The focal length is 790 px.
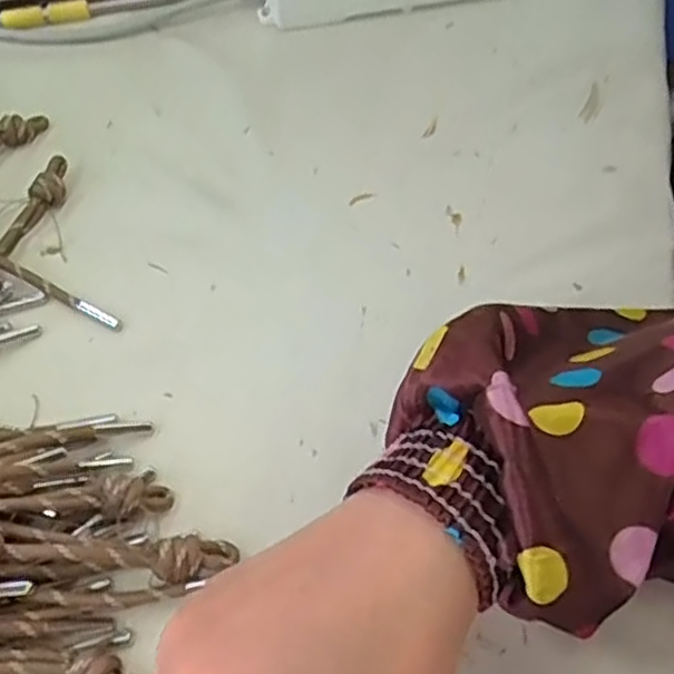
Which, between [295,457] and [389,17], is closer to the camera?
[295,457]

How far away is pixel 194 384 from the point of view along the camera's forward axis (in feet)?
1.172

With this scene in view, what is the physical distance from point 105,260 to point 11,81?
164 millimetres

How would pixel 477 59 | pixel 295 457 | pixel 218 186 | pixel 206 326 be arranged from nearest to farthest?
1. pixel 295 457
2. pixel 206 326
3. pixel 218 186
4. pixel 477 59

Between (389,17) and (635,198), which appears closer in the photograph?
(635,198)

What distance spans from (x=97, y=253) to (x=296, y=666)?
0.273 m

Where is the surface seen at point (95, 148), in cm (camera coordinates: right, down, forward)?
(-13.8, -10.7, 45.2)

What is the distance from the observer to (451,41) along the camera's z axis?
0.501 metres

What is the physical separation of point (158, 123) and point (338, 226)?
0.137 metres

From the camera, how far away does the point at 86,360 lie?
14.50 inches

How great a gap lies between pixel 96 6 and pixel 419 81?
9.11 inches

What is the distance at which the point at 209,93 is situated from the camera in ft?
1.587

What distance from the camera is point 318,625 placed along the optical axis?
19.4 centimetres

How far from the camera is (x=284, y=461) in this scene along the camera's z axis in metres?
0.334

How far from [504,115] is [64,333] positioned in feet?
0.868

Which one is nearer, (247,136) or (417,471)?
(417,471)

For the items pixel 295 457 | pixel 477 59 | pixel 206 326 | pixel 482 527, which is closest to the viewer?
pixel 482 527

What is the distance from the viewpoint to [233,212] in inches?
16.62

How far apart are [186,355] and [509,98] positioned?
0.796 ft

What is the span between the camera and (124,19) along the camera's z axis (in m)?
0.531

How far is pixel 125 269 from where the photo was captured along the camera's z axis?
399mm

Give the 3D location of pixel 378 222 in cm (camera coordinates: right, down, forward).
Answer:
(2.2, -6.1, 41.4)

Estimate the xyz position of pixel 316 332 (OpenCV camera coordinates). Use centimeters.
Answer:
(-0.9, -0.2, 36.9)
